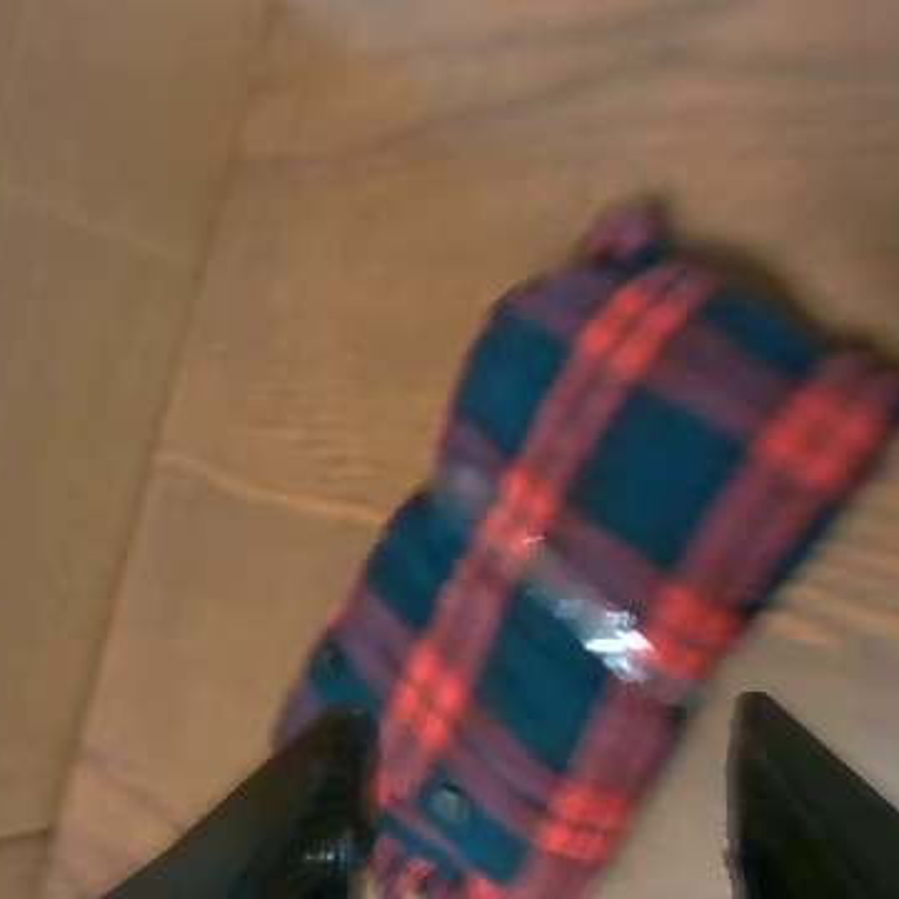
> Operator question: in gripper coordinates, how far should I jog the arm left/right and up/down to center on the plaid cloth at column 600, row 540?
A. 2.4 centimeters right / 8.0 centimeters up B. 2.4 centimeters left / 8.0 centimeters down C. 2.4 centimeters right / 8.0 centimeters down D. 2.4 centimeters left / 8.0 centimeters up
C
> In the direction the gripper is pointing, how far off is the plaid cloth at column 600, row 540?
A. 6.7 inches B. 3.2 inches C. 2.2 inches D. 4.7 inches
A
